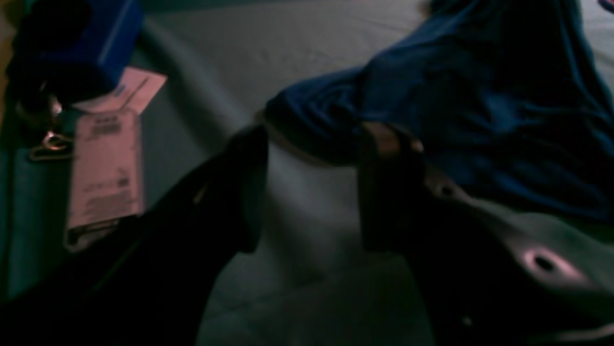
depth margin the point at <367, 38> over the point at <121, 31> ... 8 centimetres
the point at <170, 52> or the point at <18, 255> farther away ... The point at <170, 52>
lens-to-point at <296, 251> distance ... 23 centimetres
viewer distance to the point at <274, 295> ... 22 centimetres
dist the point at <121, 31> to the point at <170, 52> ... 5 centimetres
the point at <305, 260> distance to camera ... 23 centimetres
